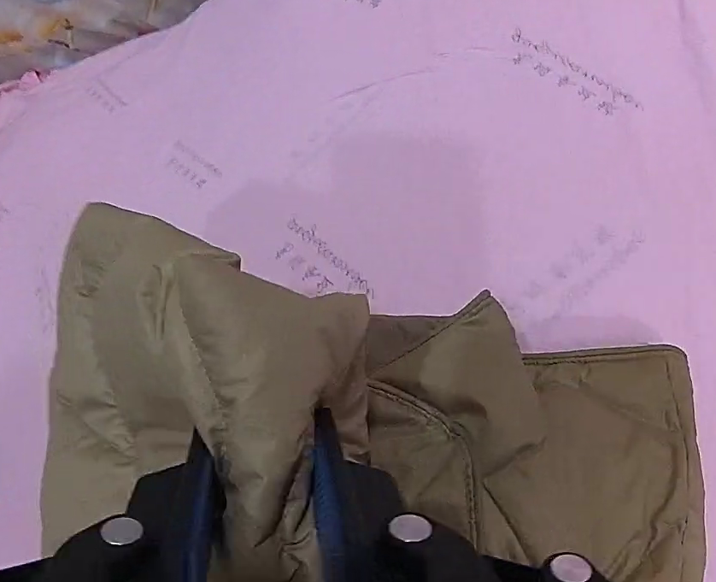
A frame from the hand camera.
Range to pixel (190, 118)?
I'd estimate 20.5 in.

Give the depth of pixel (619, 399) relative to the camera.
That's 8.2 in.

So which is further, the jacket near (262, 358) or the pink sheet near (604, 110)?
Probably the pink sheet.

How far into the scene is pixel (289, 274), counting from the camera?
14.4 in.

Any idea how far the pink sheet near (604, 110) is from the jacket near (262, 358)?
~11.4 in

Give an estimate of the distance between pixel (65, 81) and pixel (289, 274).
They're about 21.9 in apart.

